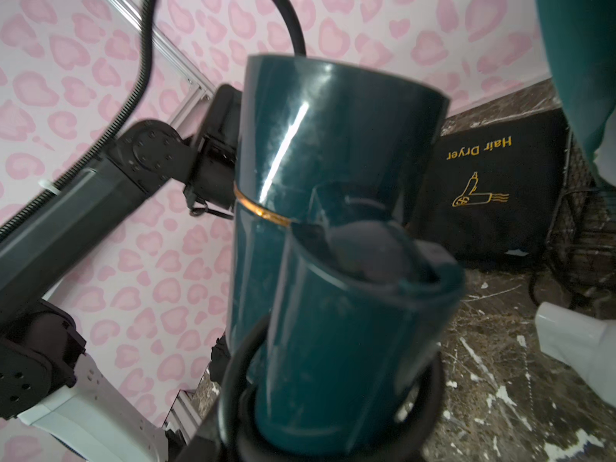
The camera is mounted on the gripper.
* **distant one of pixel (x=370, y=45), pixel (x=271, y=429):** Pixel (x=370, y=45).
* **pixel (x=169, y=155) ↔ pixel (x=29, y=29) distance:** 63 centimetres.
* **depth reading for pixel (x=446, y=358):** 33 centimetres.
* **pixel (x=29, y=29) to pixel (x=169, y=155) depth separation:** 27 centimetres.
